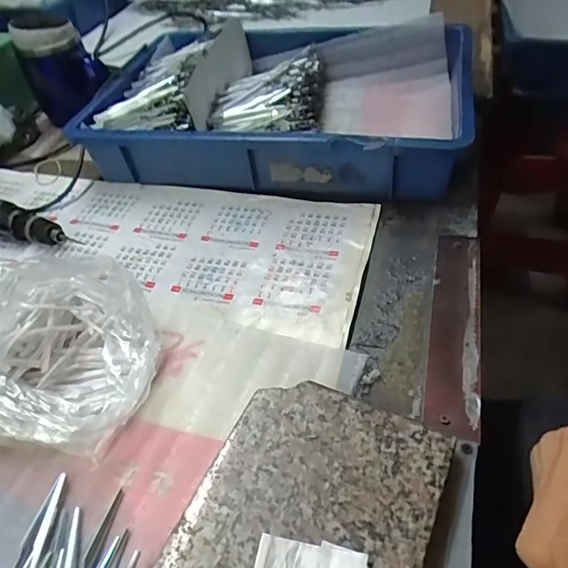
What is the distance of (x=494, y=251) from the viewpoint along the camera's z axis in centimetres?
109.9

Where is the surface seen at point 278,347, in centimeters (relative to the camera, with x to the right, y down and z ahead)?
(-0.4, 5.2, 38.4)

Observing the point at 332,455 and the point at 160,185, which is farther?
the point at 160,185

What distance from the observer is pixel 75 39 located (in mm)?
643

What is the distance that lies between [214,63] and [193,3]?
1.733ft

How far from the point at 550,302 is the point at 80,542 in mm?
1149

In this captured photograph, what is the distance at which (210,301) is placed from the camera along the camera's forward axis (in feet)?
1.42

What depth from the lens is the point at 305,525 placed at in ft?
0.87

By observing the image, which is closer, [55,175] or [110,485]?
[110,485]

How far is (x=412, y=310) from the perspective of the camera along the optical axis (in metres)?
0.40

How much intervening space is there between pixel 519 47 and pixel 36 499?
0.85 m

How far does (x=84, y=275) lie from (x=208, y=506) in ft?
0.67

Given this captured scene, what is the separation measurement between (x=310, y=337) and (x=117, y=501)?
18.0 cm

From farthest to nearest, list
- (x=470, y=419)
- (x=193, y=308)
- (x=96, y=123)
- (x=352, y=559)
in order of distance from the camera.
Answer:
(x=96, y=123) > (x=193, y=308) > (x=470, y=419) > (x=352, y=559)

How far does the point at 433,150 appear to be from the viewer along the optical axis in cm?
43.1

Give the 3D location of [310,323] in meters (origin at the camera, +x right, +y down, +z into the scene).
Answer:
(0.023, 0.033, 0.401)

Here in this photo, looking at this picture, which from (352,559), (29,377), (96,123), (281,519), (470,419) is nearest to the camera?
(352,559)

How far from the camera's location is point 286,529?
266mm

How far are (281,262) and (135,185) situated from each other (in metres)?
0.23

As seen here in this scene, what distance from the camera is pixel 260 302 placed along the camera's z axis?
0.43 metres

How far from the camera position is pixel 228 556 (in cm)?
25.9

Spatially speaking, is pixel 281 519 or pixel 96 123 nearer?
pixel 281 519

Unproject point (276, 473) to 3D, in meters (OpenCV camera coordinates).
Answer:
(-0.005, 0.114, 0.287)
